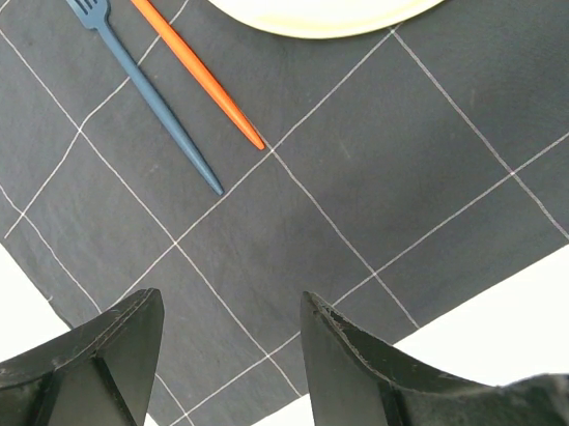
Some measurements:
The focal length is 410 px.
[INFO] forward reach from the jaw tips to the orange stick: 16.0cm.
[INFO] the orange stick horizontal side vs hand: Left.
